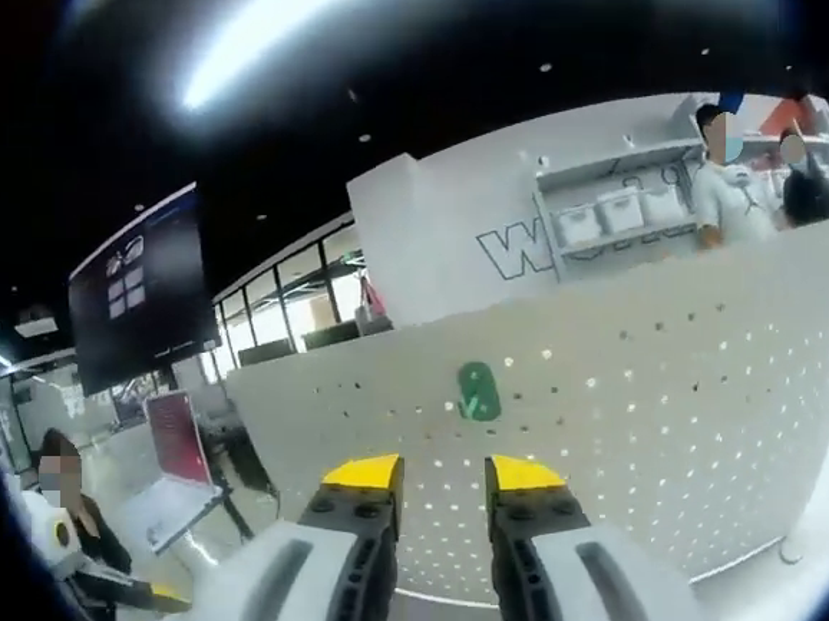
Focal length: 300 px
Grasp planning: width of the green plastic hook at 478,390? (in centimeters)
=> 2.7 cm
